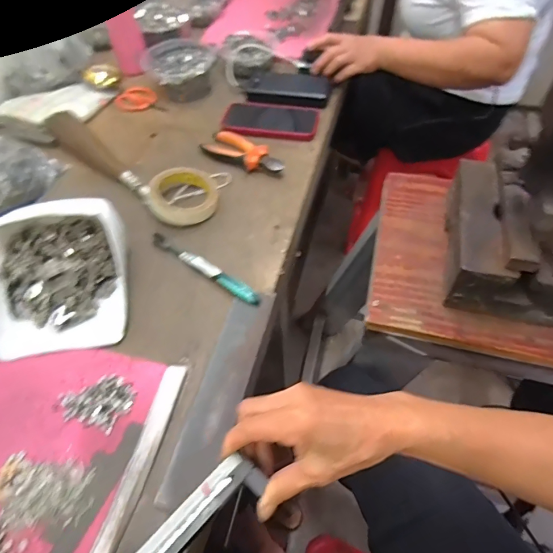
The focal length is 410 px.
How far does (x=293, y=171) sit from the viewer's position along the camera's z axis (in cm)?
65.0

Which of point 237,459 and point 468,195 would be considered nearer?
point 237,459

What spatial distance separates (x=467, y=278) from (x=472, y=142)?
692mm

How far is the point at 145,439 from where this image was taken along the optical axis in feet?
1.32

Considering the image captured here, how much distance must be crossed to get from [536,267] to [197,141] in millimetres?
547

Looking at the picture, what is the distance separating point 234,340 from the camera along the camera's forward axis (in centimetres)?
46.7

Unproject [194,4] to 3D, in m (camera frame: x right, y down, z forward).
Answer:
(-0.190, -0.632, 0.946)

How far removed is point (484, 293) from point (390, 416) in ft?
0.86

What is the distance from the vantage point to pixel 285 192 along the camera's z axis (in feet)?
2.05

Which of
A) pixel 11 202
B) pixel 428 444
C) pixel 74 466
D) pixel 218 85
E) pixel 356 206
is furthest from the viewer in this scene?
pixel 356 206

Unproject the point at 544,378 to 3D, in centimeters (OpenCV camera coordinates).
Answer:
(34.2, 13.1, 52.1)

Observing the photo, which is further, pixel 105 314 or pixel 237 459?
pixel 105 314

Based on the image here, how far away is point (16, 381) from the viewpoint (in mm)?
451

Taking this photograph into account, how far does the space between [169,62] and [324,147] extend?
14.74 inches

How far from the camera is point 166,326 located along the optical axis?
49.3 cm

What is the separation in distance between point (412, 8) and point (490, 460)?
0.92 metres

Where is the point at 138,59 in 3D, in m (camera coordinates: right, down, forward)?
(-0.273, -0.429, 0.805)

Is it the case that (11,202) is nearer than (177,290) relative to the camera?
No

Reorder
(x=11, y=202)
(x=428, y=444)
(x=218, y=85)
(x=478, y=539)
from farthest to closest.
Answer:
1. (x=218, y=85)
2. (x=11, y=202)
3. (x=478, y=539)
4. (x=428, y=444)

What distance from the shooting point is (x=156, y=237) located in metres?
0.55

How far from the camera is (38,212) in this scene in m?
0.49

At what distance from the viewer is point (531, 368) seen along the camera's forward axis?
1.658ft

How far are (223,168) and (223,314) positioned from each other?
0.885 feet
